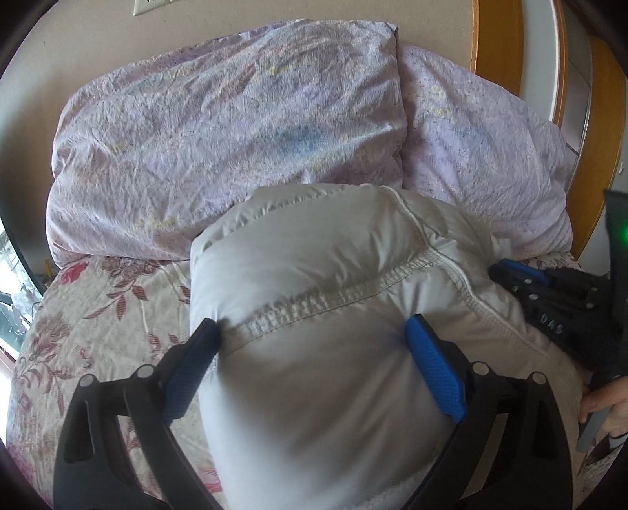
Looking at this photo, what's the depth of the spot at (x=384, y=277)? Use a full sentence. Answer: The depth of the spot at (x=384, y=277) is 12.6 cm.
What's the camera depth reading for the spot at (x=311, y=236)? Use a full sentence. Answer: In this image, the depth of the spot at (x=311, y=236) is roughly 13.3 cm.
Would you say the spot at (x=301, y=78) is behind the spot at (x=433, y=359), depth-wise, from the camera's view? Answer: yes
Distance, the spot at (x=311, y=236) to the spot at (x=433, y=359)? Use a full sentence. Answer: Measured in 3D, the distance from the spot at (x=311, y=236) to the spot at (x=433, y=359) is 8.8 cm.
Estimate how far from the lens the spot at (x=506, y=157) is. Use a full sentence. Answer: The spot at (x=506, y=157) has a depth from the camera of 27.3 cm.
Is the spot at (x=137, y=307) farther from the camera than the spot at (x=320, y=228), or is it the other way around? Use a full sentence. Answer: Of the spot at (x=137, y=307) and the spot at (x=320, y=228), the more remote from the camera is the spot at (x=137, y=307).
